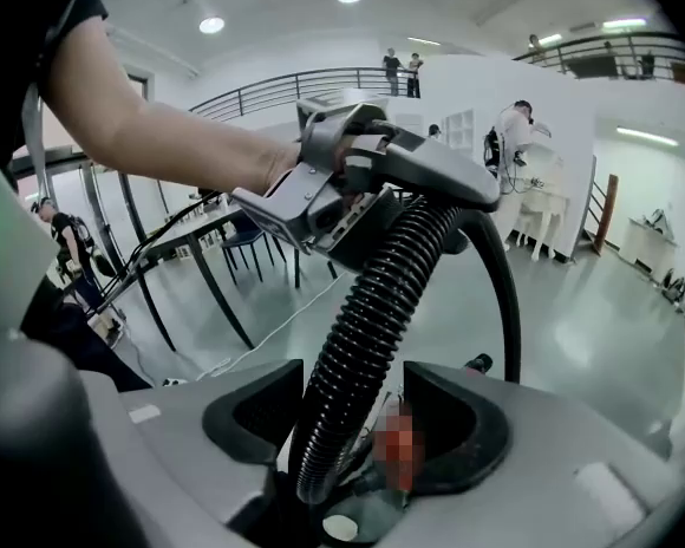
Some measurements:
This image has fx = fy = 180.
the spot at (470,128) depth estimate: 196.3 centimeters
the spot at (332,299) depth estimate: 132.5 centimeters
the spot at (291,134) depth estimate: 373.0 centimeters
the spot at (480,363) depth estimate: 34.4 centimeters
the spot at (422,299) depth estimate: 120.8 centimeters
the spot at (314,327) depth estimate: 109.9 centimeters
